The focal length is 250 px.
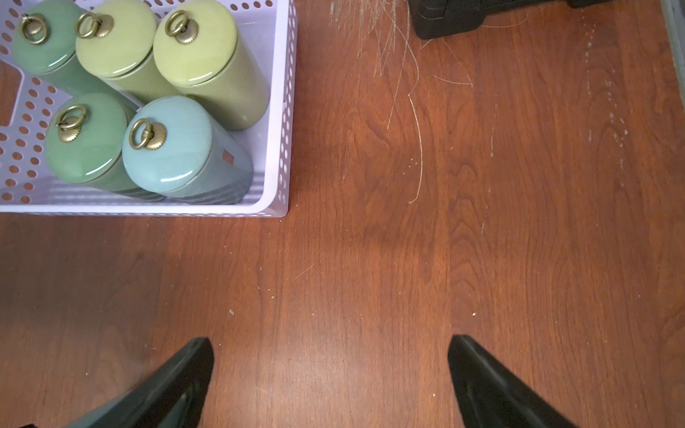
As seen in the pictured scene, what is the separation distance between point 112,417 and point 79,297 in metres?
0.320

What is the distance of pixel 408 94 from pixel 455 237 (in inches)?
5.82

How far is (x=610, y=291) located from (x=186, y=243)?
0.407 metres

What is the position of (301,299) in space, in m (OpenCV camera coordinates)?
(-0.041, 0.079, 0.248)

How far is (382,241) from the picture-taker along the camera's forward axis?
0.819ft

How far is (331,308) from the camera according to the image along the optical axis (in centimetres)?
24.4

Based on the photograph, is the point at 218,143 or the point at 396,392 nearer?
the point at 218,143

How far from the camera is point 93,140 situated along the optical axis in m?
0.196

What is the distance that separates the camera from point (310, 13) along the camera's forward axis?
29.6cm

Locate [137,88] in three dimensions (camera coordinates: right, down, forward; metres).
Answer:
(-0.199, -0.113, 0.231)

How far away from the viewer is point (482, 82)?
26.6 centimetres

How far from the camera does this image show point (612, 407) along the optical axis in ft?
0.706

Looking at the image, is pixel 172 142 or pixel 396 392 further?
pixel 396 392

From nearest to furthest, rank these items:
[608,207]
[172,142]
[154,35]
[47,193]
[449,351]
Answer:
[449,351]
[172,142]
[154,35]
[608,207]
[47,193]

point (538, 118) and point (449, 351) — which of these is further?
point (538, 118)

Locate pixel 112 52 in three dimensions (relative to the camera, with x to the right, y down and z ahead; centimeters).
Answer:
(-20.1, -13.2, 20.7)

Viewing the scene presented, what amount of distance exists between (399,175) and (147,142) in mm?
220

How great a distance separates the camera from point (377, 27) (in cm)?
28.6

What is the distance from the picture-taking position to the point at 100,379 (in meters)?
0.252

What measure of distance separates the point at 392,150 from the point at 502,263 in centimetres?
14.5

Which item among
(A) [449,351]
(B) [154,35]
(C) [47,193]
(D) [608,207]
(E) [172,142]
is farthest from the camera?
(C) [47,193]

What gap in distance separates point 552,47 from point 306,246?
1.051 ft

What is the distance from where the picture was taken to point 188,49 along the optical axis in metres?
0.200
